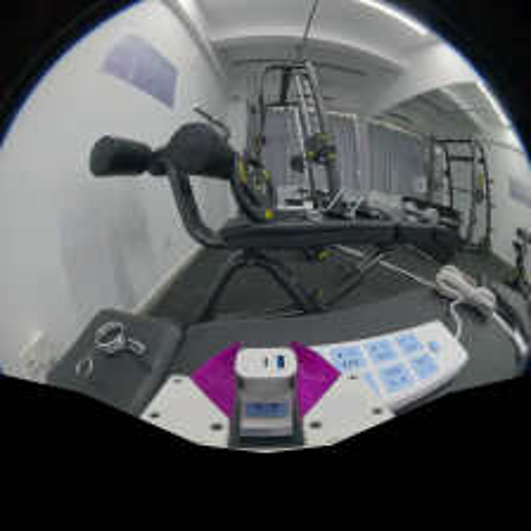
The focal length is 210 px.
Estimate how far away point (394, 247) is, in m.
2.38
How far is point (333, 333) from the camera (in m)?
0.27
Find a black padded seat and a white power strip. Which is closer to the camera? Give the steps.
Black padded seat: pixel (285, 231), depth ≈ 64.9 cm
White power strip: pixel (401, 368), depth ≈ 16.5 cm
Comparison: 16.5 < 64.9
Answer: white power strip
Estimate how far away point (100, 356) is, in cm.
21.2
